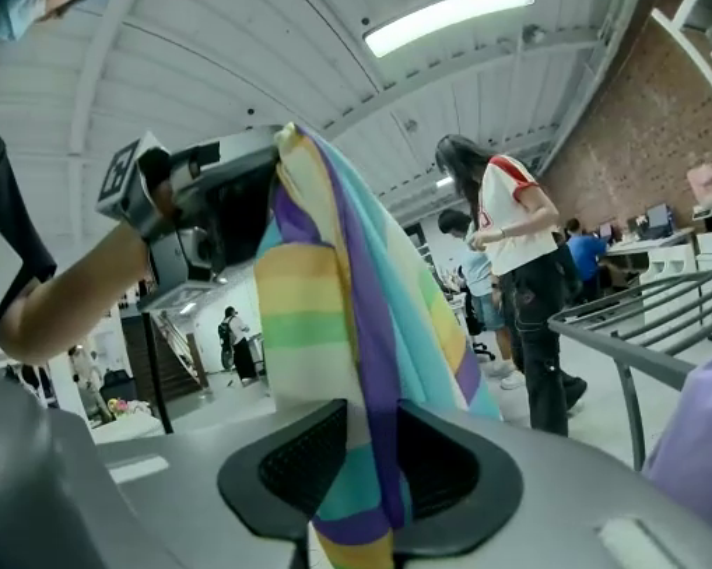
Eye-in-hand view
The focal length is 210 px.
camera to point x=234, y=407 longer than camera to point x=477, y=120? Yes.
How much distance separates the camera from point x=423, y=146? Close to 263 centimetres.
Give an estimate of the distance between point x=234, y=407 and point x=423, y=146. It comes to 476 centimetres.
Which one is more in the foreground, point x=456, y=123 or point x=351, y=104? Point x=351, y=104, it seems.
